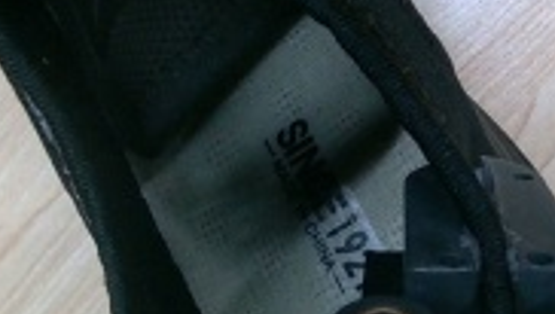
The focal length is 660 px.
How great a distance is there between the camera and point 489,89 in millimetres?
183

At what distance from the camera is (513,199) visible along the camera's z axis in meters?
0.090

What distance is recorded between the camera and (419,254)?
8.1 cm

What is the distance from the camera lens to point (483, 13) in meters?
0.183

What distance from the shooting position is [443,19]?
18.8 centimetres

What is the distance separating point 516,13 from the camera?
180 mm

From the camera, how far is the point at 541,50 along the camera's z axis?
6.99 inches

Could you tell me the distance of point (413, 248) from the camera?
82 mm

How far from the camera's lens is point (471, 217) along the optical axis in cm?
8.2
